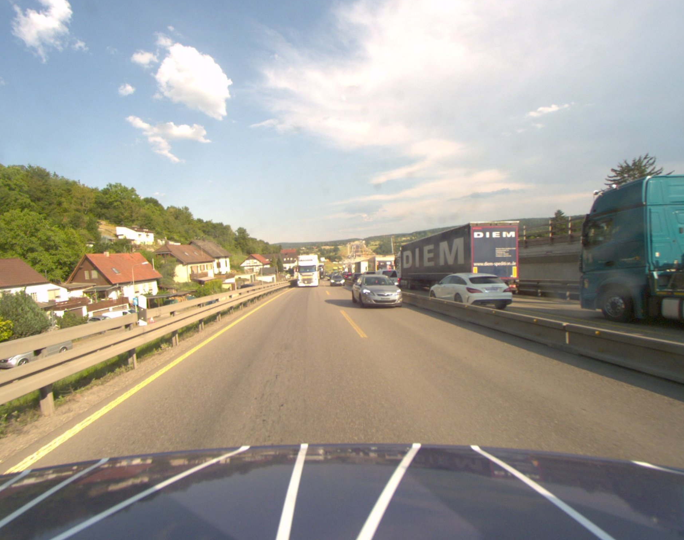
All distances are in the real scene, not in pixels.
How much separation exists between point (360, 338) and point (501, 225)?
1338 cm

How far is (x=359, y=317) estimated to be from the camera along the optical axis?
1228 cm

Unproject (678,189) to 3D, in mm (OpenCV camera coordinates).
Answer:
(8227, -1981, 9333)

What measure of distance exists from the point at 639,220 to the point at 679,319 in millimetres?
2496

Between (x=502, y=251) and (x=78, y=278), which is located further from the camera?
(x=78, y=278)

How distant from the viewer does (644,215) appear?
922 cm

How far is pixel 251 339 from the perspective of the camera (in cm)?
842

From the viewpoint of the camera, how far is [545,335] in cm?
706

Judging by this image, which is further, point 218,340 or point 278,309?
point 278,309

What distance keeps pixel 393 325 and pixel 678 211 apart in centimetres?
743

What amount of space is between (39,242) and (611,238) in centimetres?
5855

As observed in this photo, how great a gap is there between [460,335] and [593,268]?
16.8 ft

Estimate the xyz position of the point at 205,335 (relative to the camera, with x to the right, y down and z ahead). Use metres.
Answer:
(-4.06, 1.92, 9.30)

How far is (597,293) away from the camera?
10.6m

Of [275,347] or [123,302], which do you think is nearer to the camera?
[275,347]

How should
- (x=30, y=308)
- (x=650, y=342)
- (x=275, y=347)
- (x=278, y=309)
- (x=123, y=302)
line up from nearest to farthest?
1. (x=275, y=347)
2. (x=650, y=342)
3. (x=278, y=309)
4. (x=30, y=308)
5. (x=123, y=302)

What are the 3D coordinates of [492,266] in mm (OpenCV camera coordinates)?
(7659, -159, 18402)

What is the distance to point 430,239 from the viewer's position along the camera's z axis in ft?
80.3

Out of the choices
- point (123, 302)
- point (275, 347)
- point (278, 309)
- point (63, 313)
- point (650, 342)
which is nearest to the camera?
point (275, 347)

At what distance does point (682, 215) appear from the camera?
9.27m

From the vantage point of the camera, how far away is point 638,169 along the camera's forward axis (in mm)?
88589

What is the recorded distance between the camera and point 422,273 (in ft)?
85.9

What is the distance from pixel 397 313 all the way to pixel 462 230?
876cm
